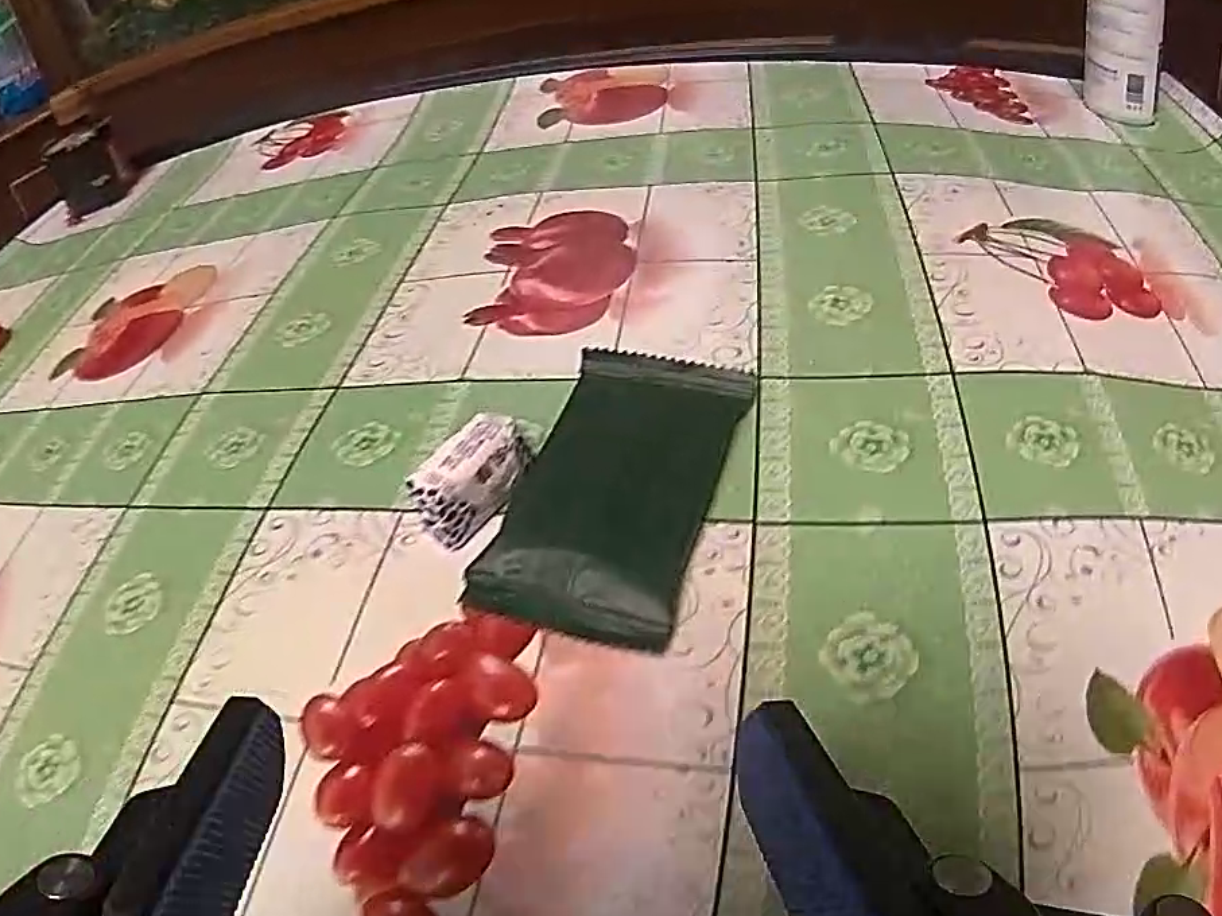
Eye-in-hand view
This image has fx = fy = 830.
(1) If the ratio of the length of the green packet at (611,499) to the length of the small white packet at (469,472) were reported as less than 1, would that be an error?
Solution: yes
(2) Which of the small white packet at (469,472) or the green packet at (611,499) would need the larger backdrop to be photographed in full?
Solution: the green packet
